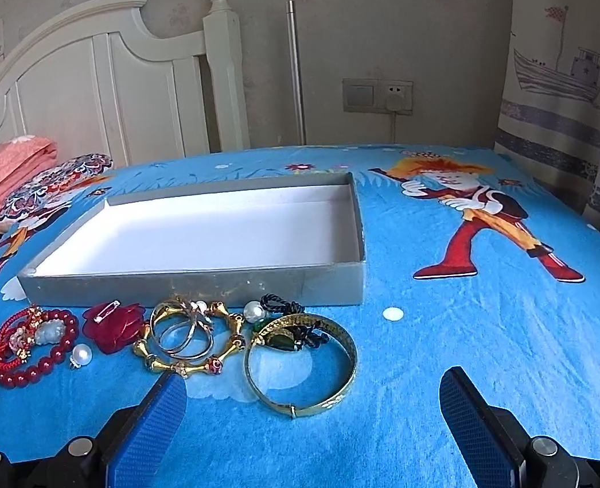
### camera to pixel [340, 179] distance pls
around 13.9 inches

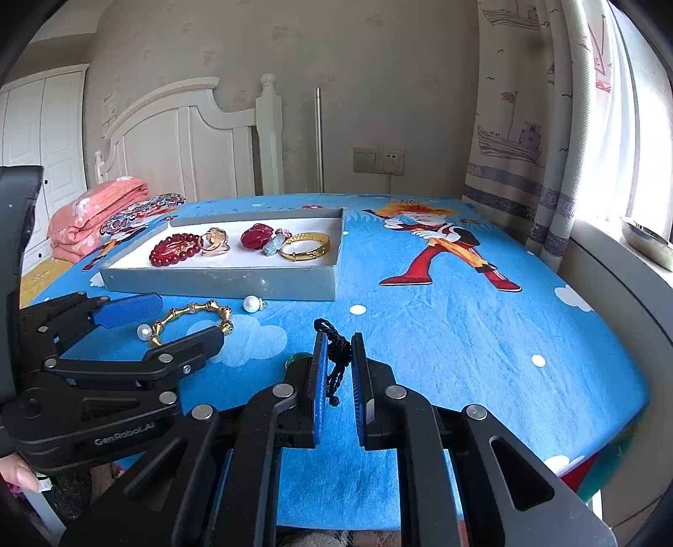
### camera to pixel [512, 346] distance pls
around 6.1 inches

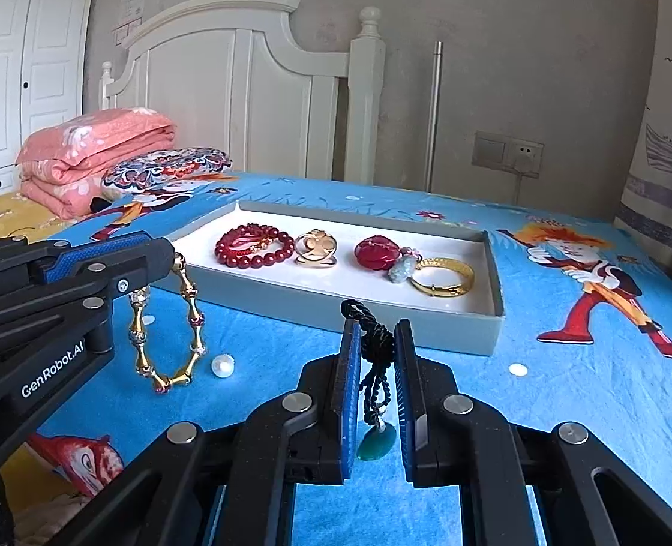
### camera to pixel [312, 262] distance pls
around 13.4 inches

